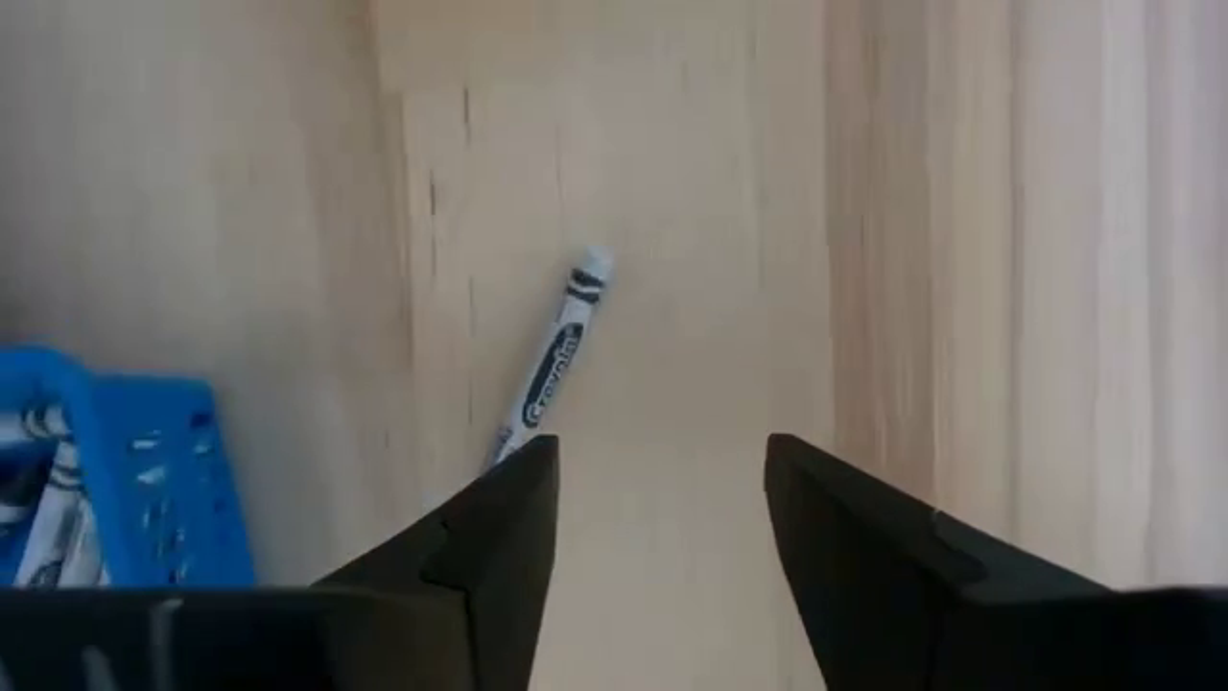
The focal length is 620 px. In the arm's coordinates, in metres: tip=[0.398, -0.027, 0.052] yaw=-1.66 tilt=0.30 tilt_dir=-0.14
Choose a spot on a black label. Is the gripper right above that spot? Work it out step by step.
Black label: pixel (565, 344)
Where the gripper would land: (649, 406)
Gap right in the picture ≈ -0.023 m
Gap up in the picture ≈ 0.017 m
Picture right, in the arm's axes = (cos(yaw), sin(yaw)) = (cos(-1.66), sin(-1.66)) = (-0.089, -0.996)
Picture up, in the arm's axes = (-sin(yaw), cos(yaw)) = (0.996, -0.089)
Move = gap right × picture right + gap up × picture up = -0.023 × (-0.089, -0.996) + 0.017 × (0.996, -0.089) = (0.019, 0.021) m
Goal = tip + move = (0.398, -0.027) + (0.019, 0.021) = (0.417, -0.006) m
Length of the move = √(0.019² + 0.021²) = 0.028 m
Lined up (within 0.02 m)? 0.028 ≥ 0.02, so no
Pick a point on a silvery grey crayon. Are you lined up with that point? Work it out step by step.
Silvery grey crayon: pixel (590, 275)
Where the gripper would land: (649, 406)
Gap right in the picture ≈ -0.016 m
Gap up in the picture ≈ 0.035 m
Picture right, in the arm's axes = (cos(yaw), sin(yaw)) = (cos(-1.66), sin(-1.66)) = (-0.089, -0.996)
Picture up, in the arm's axes = (-sin(yaw), cos(yaw)) = (0.996, -0.089)
Move = gap right × picture right + gap up × picture up = -0.016 × (-0.089, -0.996) + 0.035 × (0.996, -0.089) = (0.036, 0.013) m
Goal = tip + move = (0.398, -0.027) + (0.036, 0.013) = (0.434, -0.014) m
Length of the move = √(0.036² + 0.013²) = 0.038 m
Lined up (within 0.02 m)? 0.038 ≥ 0.02, so no
